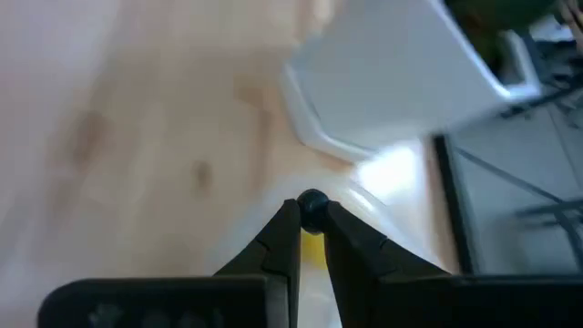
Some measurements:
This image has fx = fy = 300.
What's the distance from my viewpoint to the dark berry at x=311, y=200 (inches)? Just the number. 4.3
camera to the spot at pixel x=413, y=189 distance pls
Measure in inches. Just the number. 12.3
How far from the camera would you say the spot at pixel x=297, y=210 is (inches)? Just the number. 3.8
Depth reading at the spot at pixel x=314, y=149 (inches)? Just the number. 9.8
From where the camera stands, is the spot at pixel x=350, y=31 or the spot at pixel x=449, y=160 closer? spot at pixel x=350, y=31
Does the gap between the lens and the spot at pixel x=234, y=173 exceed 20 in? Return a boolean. false
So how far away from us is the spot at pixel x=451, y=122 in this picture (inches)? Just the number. 7.7
